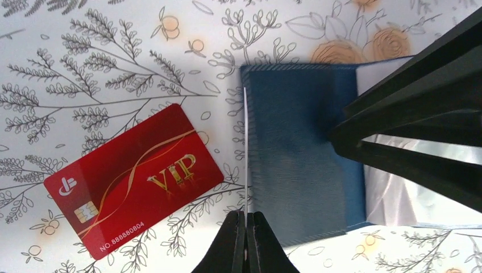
| the red VIP card length | 85 mm |
| the red VIP card span across | 53 mm |
| the red VIP card camera depth | 138 mm |
